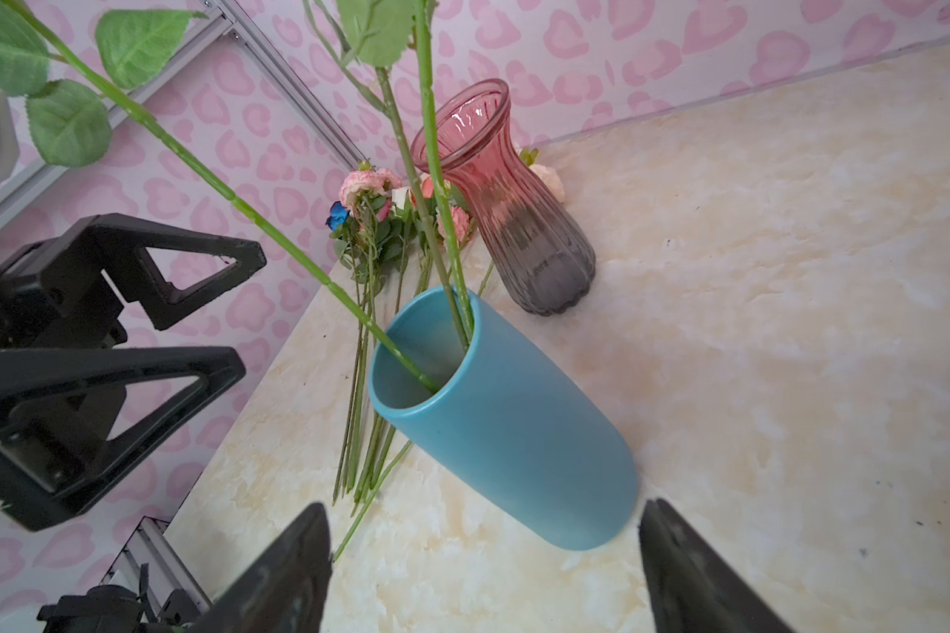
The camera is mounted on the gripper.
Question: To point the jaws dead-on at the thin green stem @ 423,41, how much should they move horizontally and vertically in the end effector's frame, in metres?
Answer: left by 0.018 m; up by 0.096 m

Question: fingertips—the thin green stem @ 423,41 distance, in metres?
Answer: 0.136 m

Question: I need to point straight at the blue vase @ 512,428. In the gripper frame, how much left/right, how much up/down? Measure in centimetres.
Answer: right by 1.7 cm; down by 5.9 cm

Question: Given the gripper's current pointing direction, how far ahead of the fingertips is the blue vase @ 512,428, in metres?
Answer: 0.089 m

